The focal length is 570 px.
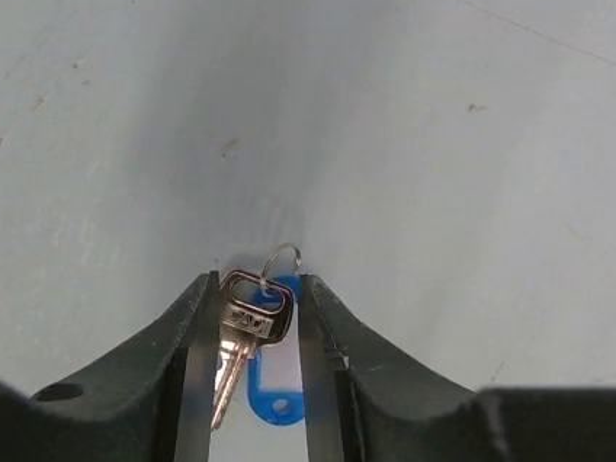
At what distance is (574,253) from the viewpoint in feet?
0.654

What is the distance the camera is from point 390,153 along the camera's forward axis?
0.585ft

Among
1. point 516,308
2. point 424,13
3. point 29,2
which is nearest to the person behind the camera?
point 29,2

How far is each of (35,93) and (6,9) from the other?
23mm

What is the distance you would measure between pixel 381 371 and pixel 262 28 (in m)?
0.113

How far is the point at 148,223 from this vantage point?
0.541ft

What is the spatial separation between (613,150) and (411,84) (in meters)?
0.075

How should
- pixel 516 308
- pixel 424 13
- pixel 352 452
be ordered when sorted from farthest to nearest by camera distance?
pixel 516 308, pixel 424 13, pixel 352 452

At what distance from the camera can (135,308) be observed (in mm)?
169

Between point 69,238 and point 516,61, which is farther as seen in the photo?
point 516,61

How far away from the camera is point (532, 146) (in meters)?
0.189

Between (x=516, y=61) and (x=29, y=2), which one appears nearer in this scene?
(x=29, y=2)

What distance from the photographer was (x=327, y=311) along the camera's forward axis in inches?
4.52

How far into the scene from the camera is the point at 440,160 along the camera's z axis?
0.599ft

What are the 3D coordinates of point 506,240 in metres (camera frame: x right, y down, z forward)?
(0.065, 0.003, 0.193)

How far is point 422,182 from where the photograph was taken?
18.2 centimetres

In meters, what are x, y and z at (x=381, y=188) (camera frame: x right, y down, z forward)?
(0.023, -0.013, 0.180)

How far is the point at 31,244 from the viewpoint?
15.8 cm

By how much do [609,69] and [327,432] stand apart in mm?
166

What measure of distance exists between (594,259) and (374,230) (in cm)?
8.1

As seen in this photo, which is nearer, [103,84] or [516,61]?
[103,84]

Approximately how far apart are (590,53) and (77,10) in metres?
0.158

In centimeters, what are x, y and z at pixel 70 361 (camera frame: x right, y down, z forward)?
(-7.2, 3.9, 16.7)
